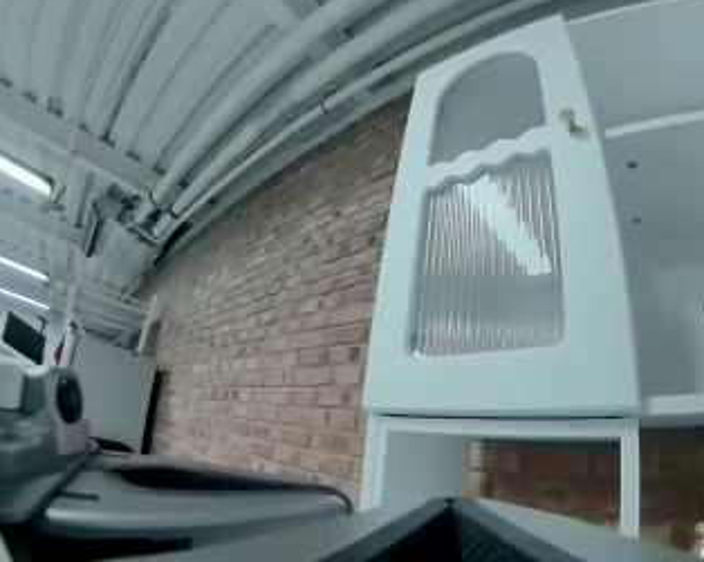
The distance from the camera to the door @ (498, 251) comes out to 0.35 m.
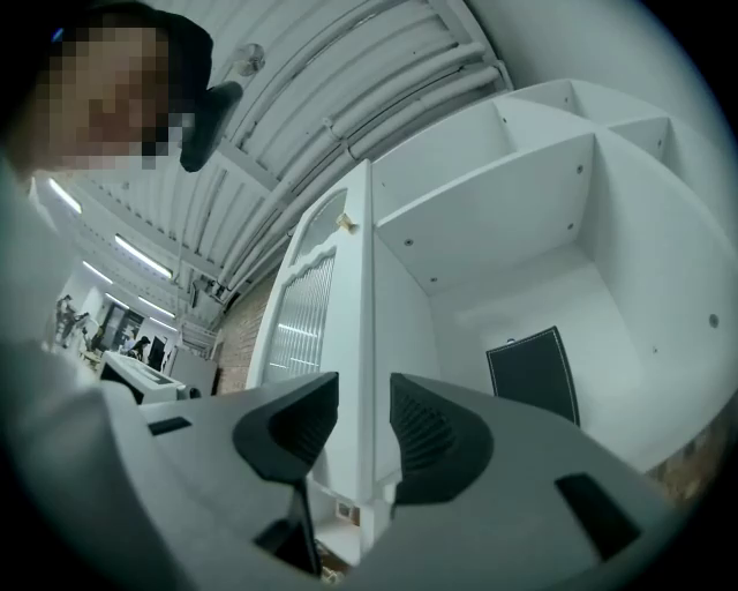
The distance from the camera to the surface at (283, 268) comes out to 0.42 m.
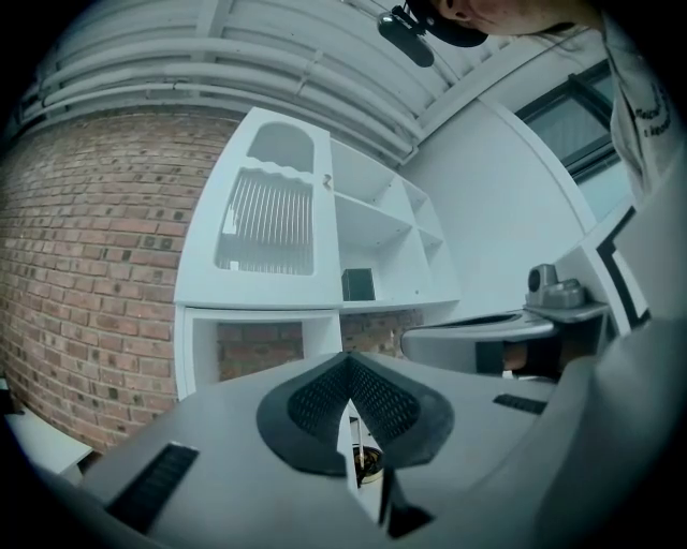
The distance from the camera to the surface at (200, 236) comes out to 0.22 m.
